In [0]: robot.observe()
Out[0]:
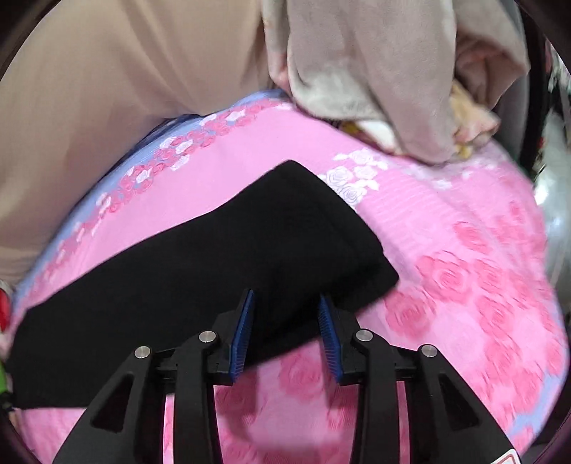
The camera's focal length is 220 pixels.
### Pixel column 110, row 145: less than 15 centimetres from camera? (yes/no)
No.

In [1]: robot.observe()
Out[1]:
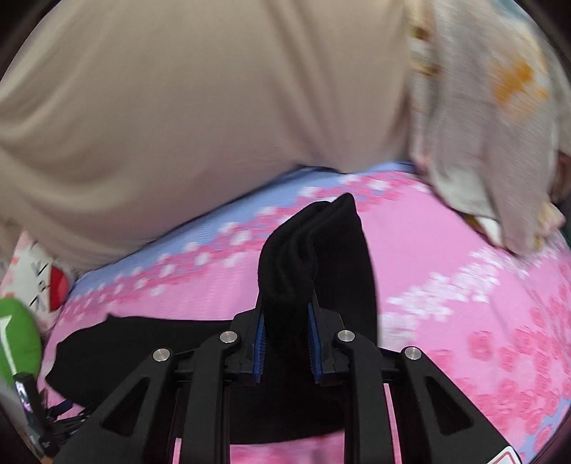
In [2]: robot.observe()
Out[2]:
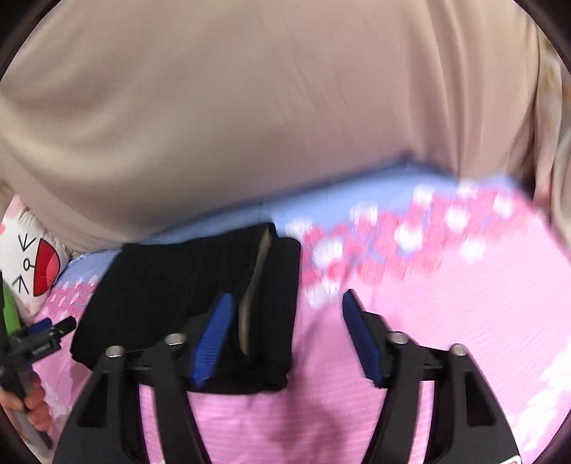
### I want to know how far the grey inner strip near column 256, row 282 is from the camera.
Approximately 16.6 centimetres.

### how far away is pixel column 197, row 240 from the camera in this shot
Roughly 23.2 centimetres from the viewpoint.

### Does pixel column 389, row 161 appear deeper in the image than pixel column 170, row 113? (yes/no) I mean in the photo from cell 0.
No.

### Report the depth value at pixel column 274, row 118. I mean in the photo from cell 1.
About 36.0 centimetres.

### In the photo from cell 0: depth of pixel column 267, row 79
That's 35.0 centimetres.

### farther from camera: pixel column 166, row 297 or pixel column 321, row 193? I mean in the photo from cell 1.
Probably pixel column 321, row 193.

